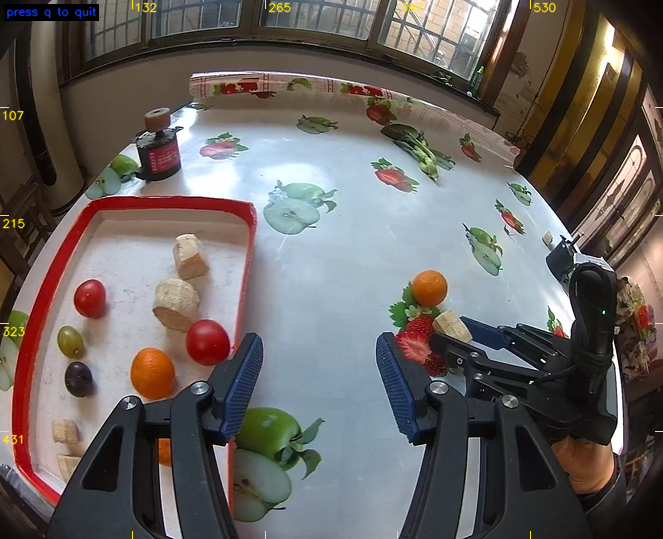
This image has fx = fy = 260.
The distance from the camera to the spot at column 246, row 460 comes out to 0.132 metres.
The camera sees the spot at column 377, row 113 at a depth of 0.487 metres.
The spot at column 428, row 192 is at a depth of 0.358 metres.
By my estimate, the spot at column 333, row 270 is 0.237 metres from the camera.
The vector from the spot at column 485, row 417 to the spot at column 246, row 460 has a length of 0.147 metres.
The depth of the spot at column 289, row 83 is 0.384 metres.
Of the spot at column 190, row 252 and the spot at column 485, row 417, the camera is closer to the spot at column 485, row 417.
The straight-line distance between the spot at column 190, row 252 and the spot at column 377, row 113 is 0.514 metres.
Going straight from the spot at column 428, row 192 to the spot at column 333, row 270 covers 0.234 metres.
